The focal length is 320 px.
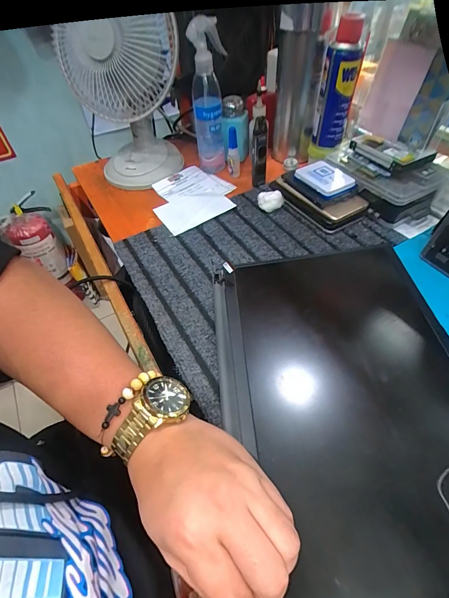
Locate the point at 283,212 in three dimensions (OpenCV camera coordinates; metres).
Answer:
(0.095, -0.139, 0.511)

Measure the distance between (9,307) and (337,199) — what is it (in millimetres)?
430

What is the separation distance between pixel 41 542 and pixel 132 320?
236 millimetres

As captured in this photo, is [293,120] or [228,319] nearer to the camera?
[228,319]

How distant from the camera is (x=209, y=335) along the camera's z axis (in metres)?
0.368

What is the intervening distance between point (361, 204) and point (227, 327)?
28.5 cm

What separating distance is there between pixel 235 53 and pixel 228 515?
642 mm

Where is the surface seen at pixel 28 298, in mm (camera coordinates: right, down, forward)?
(-173, 0, 281)

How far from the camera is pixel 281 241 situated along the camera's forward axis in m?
0.469

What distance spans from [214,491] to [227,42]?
61.7 centimetres

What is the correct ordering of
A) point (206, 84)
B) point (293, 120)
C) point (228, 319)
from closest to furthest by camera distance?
point (228, 319)
point (206, 84)
point (293, 120)

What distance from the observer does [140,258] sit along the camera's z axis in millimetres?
462

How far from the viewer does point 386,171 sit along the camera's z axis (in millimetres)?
454

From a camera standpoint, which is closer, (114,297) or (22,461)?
(22,461)

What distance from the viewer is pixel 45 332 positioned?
272 millimetres

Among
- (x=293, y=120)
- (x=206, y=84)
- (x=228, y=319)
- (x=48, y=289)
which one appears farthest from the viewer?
(x=293, y=120)

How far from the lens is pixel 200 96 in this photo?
0.529 m

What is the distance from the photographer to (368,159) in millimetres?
473

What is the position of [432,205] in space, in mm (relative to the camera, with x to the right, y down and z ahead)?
(319, -143, 486)

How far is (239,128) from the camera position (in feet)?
1.876

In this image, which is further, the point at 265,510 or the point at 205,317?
the point at 205,317

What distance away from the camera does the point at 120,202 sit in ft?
1.897

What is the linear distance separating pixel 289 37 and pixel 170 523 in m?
0.616
